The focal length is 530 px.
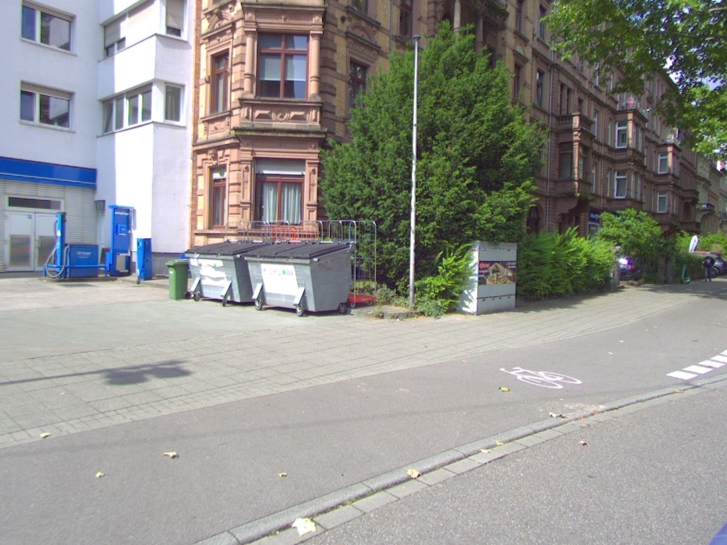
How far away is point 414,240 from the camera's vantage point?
11.2m

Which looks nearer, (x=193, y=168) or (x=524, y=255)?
(x=524, y=255)

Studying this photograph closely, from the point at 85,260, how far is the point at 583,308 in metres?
14.9

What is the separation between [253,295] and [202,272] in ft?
5.89

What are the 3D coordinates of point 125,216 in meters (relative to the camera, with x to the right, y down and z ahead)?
(-8.28, -1.87, 17.80)

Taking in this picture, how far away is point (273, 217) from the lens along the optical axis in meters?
15.9

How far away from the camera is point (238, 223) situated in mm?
15359

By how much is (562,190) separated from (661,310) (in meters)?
19.3

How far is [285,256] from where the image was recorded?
411 inches

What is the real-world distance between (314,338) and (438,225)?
14.7 feet

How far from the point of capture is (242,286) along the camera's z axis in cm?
1158

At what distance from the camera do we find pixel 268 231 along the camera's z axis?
15.3m

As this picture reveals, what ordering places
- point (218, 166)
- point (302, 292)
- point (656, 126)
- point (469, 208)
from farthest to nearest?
1. point (656, 126)
2. point (218, 166)
3. point (469, 208)
4. point (302, 292)

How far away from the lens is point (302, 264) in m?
10.2

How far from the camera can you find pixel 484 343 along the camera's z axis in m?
8.60

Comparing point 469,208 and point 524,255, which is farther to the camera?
point 524,255

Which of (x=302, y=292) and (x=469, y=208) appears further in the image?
(x=469, y=208)

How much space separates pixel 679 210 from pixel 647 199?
709 centimetres

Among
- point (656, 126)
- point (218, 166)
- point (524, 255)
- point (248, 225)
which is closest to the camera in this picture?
point (524, 255)

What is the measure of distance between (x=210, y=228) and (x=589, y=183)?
2478 cm

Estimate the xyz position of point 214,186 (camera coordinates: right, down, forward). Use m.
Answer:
(-5.10, -2.81, 17.63)

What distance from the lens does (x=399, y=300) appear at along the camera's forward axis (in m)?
11.7

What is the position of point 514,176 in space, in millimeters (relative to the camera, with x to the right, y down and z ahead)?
(3511, -2159, 12642)
